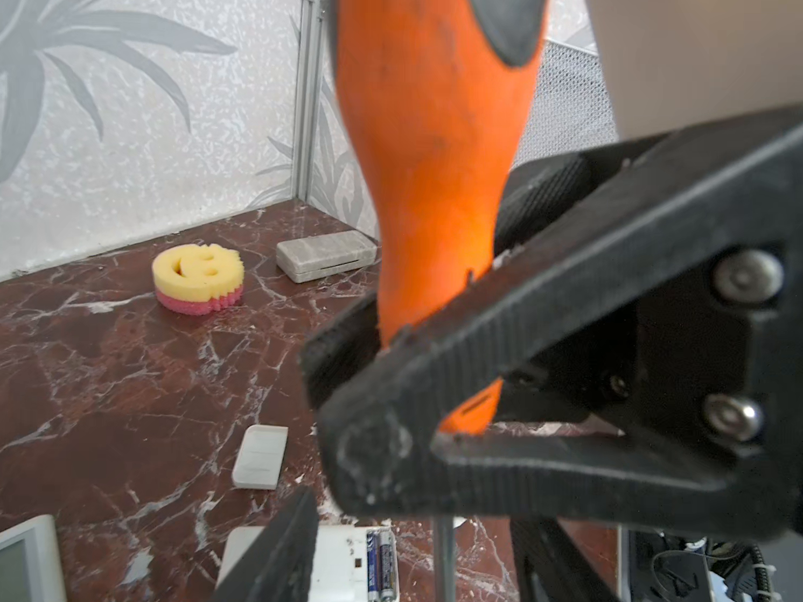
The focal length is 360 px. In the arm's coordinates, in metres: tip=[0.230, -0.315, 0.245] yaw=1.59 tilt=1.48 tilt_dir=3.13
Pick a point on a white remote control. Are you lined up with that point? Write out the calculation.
White remote control: pixel (336, 566)
Going straight down, the gripper lands: below the image
Error right in the image: about -0.003 m
Error up in the image: about 0.080 m
Image right, in the arm's axes = (cos(yaw), sin(yaw)) = (cos(1.59), sin(1.59)) = (-0.019, 1.000)
Image up, in the arm's axes = (-sin(yaw), cos(yaw)) = (-1.000, -0.019)
Move = error right * image right + error up * image up = -0.003 * (-0.019, 1.000) + 0.080 * (-1.000, -0.019) = (-0.080, -0.005) m
New position = tip + move = (0.230, -0.315) + (-0.080, -0.005) = (0.150, -0.320) m
Distance to move = sqrt((-0.080)^2 + (-0.005)^2) = 0.080 m
Lined up (within 0.02 m)? 0.080 >= 0.02, so no
